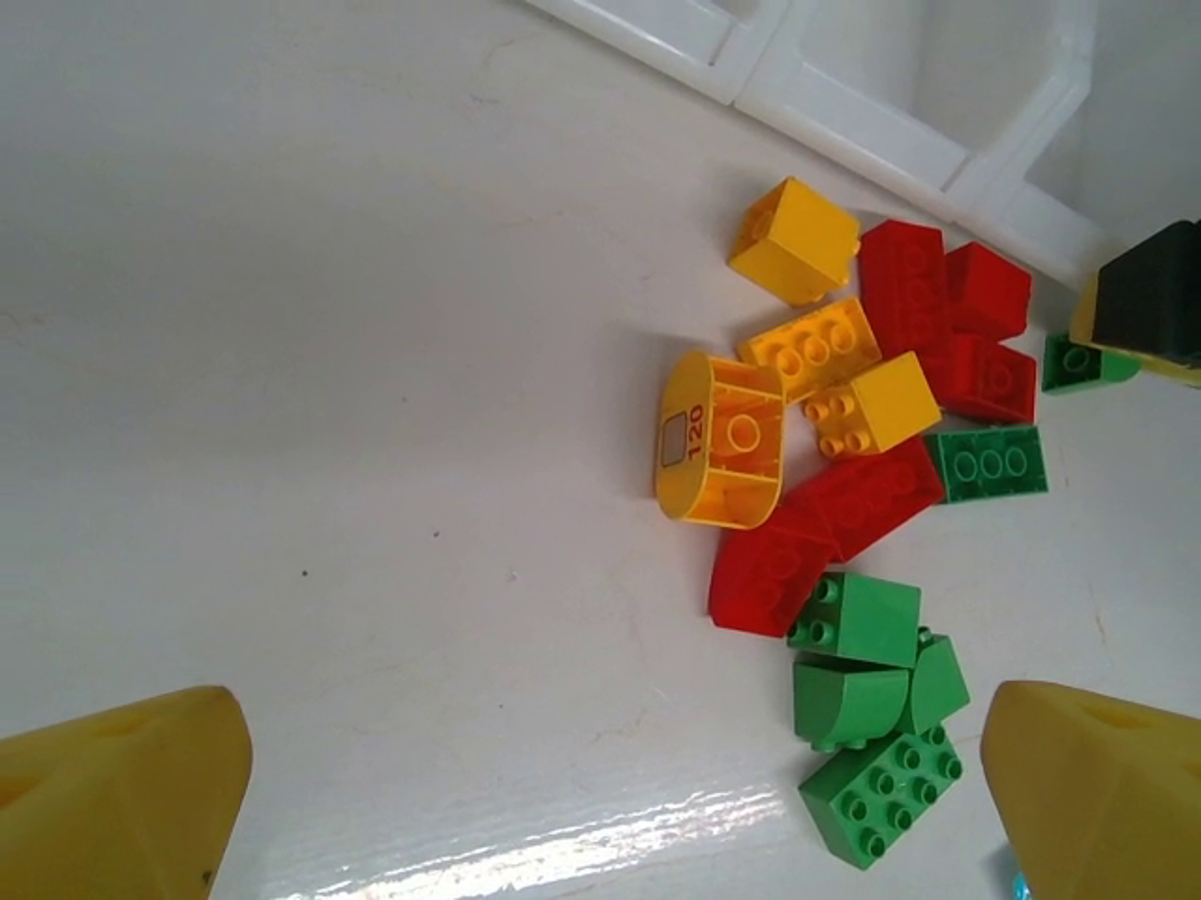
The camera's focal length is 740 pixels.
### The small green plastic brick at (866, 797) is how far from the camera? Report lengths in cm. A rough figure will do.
about 28 centimetres

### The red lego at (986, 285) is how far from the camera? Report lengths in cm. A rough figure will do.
about 33 centimetres

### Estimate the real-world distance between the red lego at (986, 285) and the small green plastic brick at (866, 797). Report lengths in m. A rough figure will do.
about 0.23 metres

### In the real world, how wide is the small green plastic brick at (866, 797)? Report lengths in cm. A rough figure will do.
about 4 centimetres

